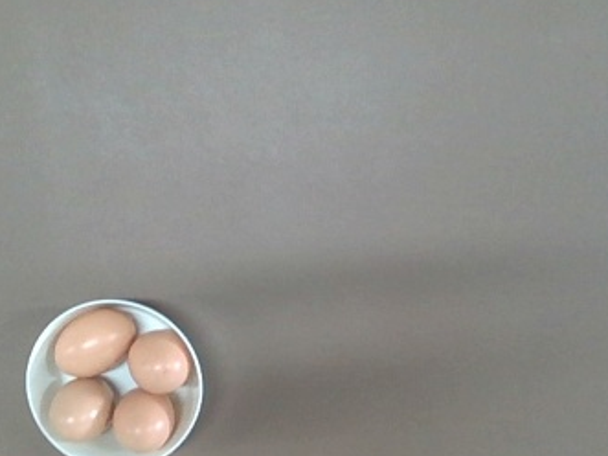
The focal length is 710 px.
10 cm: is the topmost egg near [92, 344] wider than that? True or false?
False.

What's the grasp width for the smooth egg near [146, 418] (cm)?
4.0

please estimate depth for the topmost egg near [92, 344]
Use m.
0.480

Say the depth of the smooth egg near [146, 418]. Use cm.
47.9

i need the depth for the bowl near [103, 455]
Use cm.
49.0

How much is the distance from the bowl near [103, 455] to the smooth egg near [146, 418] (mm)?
43

